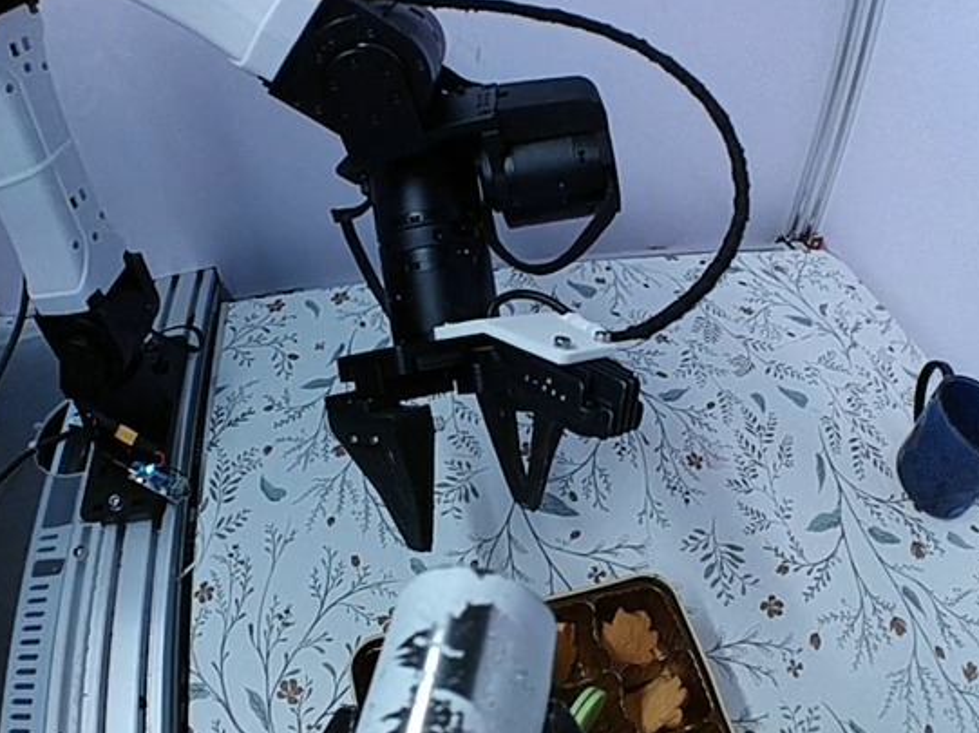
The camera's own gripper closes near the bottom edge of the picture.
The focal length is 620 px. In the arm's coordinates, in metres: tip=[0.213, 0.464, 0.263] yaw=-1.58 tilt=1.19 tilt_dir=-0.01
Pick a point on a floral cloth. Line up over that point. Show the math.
Floral cloth: at (858, 618)
Going straight down, the gripper lands at: (451, 729)
Error right in the image ≈ 0.278 m
Error up in the image ≈ 0.103 m
Image right, in the arm's axes = (cos(yaw), sin(yaw)) = (cos(-1.58), sin(-1.58)) = (-0.009, -1.000)
Image up, in the arm's axes = (-sin(yaw), cos(yaw)) = (1.000, -0.009)
Move = error right × image right + error up × image up = 0.278 × (-0.009, -1.000) + 0.103 × (1.000, -0.009) = (0.100, -0.279) m
Target = tip + move = (0.213, 0.464) + (0.100, -0.279) = (0.313, 0.185) m
Length of the move = √(0.100² + (-0.279)²) = 0.296 m
Lined up before moving (within 0.02 m)? 0.296 ≥ 0.02, so no
